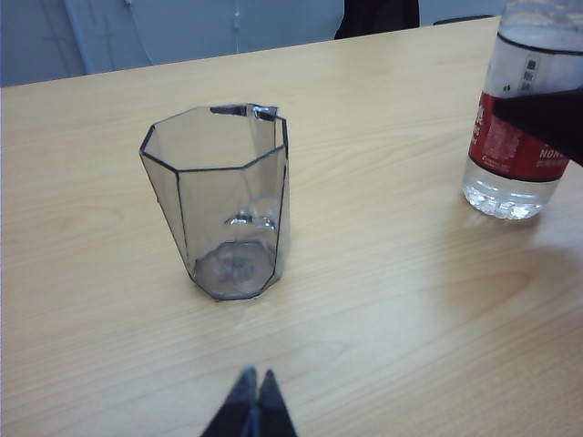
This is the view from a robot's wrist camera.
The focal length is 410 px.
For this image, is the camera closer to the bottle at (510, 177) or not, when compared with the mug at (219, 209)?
No
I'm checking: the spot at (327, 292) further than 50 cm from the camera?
No
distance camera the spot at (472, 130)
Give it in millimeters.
About 447 mm
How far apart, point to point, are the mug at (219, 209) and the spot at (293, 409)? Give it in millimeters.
About 107 mm
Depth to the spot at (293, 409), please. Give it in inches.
About 8.2 in
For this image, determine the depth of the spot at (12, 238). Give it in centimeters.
About 31.8 cm
